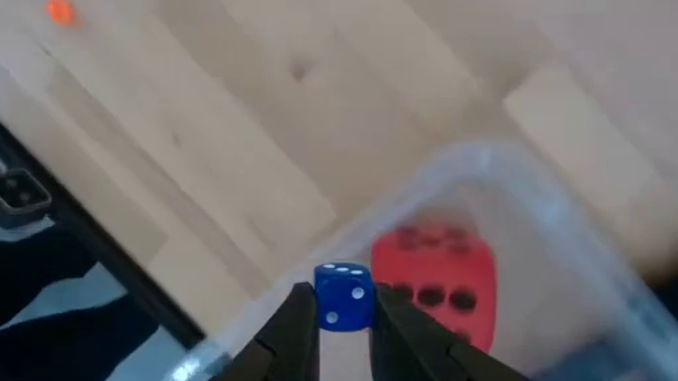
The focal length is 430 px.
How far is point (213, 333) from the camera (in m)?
0.42
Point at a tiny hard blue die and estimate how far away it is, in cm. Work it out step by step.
Position in the image: (345, 299)
Edge pixels: (317, 297), (374, 297)
Apparent size = 374 - 317 = 57 px
Actual size ≈ 1.3 cm
Depth = focal length · actual size / apparent size = 430 · 1.3 / 57 = 9.8 cm
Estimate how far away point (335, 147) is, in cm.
34.4
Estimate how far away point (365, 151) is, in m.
0.34
